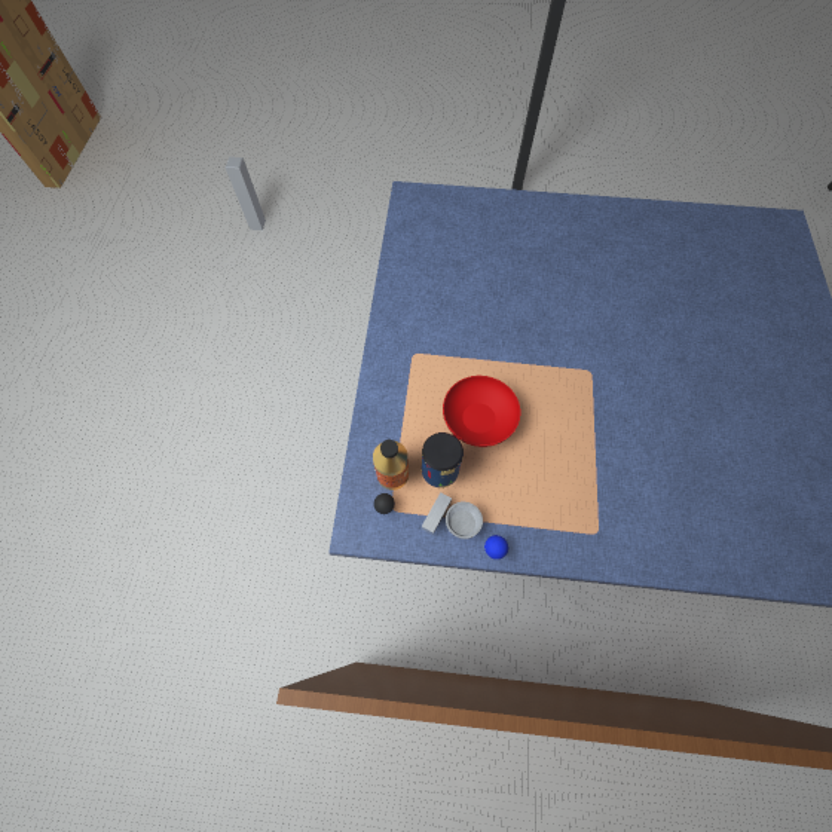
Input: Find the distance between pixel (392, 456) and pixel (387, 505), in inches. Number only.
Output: 4.7
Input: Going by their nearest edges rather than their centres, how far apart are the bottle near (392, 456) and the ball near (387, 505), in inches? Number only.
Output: 0.5
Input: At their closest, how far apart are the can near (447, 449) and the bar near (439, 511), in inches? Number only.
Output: 0.6
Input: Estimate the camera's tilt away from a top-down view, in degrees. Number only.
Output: 25
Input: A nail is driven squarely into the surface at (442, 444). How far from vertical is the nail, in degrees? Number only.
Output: 0
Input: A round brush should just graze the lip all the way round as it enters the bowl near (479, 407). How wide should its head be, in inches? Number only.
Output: 5.9
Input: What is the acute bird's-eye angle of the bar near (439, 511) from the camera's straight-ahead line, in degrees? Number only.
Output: 29
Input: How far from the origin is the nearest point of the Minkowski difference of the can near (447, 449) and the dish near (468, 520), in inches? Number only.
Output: 1.6
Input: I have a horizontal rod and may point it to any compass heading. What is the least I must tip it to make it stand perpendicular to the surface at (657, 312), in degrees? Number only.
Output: 90
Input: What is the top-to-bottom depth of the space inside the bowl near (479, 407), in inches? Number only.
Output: 1.6
